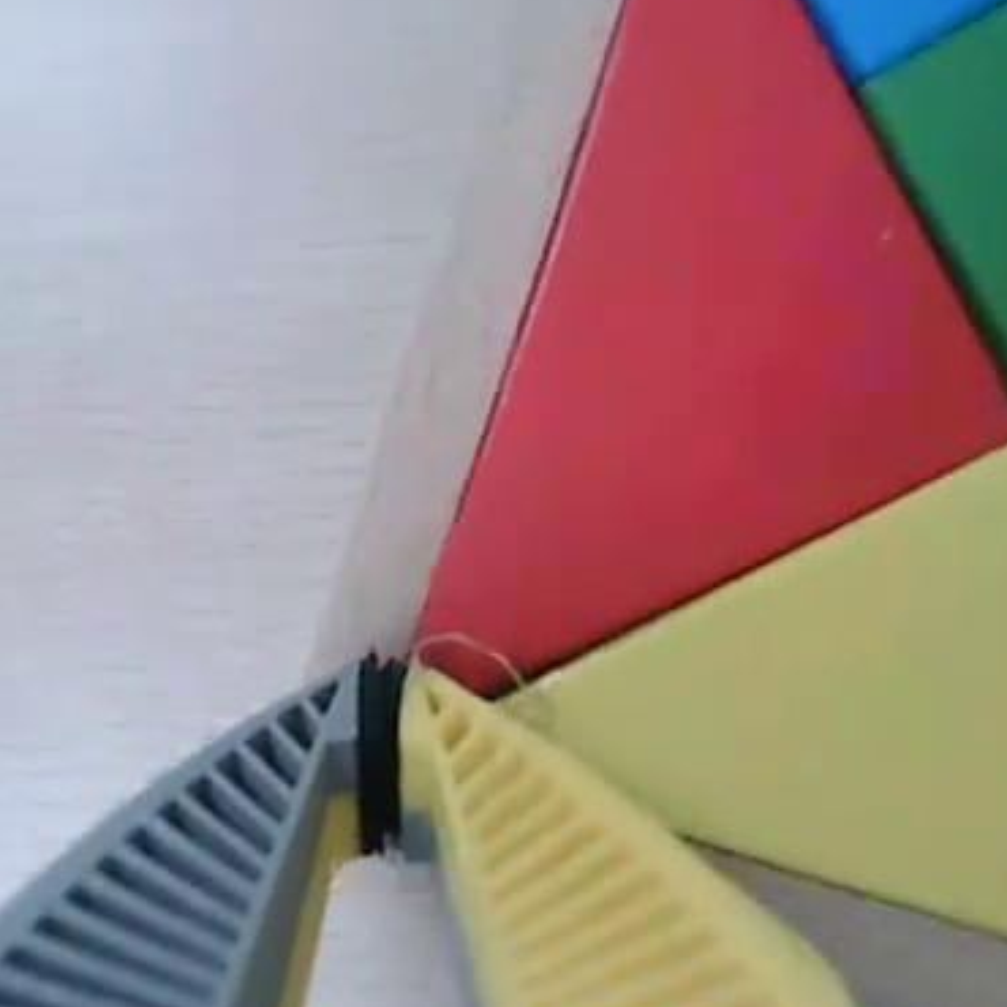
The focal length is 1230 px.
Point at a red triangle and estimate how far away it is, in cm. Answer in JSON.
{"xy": [719, 360], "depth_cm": 13.9}
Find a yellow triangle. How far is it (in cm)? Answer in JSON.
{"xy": [910, 741], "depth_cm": 13.1}
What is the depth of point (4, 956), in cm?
8.6
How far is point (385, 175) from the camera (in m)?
0.154
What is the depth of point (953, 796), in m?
0.131
